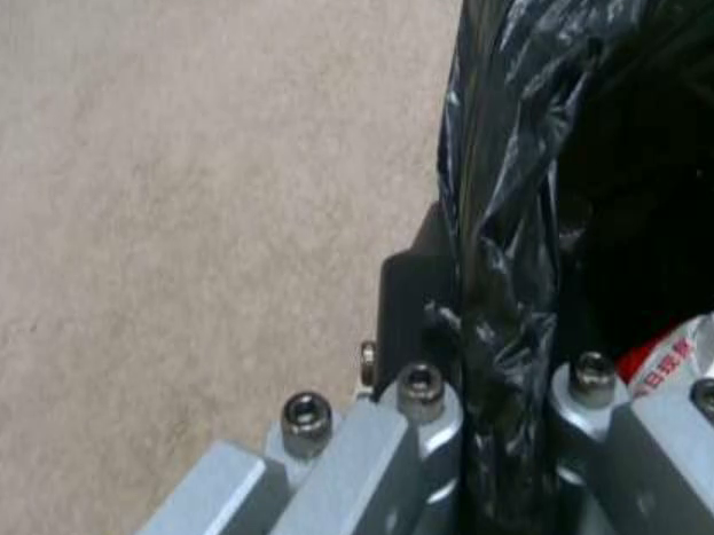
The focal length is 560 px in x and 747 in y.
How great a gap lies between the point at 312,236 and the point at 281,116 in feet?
0.48

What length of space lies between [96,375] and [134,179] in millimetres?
189

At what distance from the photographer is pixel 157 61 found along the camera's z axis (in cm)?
75.1

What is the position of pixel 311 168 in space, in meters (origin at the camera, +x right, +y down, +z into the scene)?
(-0.048, -0.080, 0.608)

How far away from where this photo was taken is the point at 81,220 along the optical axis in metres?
0.64

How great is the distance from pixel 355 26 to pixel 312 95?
102 mm

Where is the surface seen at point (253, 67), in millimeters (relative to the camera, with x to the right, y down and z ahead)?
(-128, -189, 707)

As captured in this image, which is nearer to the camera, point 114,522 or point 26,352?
point 114,522

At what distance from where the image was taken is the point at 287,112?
65.7cm

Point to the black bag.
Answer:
(509, 314)

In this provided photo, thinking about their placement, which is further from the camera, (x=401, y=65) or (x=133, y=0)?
(x=133, y=0)

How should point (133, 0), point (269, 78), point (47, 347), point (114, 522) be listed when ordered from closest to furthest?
1. point (114, 522)
2. point (47, 347)
3. point (269, 78)
4. point (133, 0)

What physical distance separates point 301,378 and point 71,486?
211mm

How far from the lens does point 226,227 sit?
1.956ft

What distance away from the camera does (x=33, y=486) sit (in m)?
0.51

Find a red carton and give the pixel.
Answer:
[660,362]

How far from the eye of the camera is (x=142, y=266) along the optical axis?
0.60 m

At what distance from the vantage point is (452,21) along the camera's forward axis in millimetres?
676

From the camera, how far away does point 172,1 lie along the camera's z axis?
810 mm
